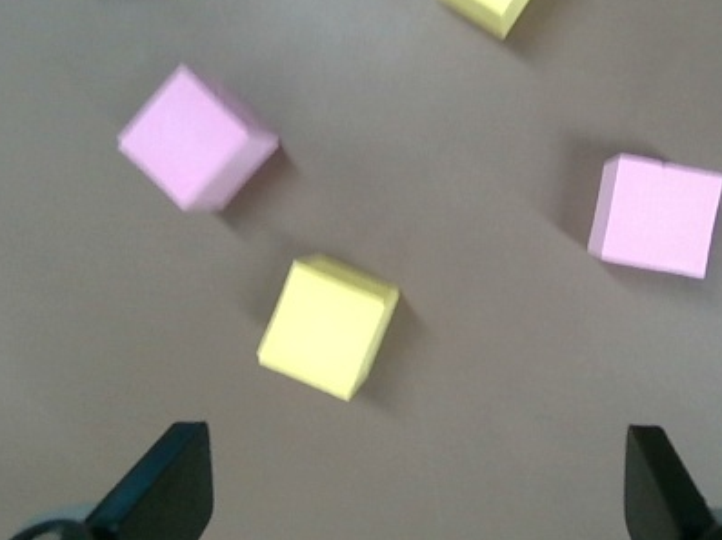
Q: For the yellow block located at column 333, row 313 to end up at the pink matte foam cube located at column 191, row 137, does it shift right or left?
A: left
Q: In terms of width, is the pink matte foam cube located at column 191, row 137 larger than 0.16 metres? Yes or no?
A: no
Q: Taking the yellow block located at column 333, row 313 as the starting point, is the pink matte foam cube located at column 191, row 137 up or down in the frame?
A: up
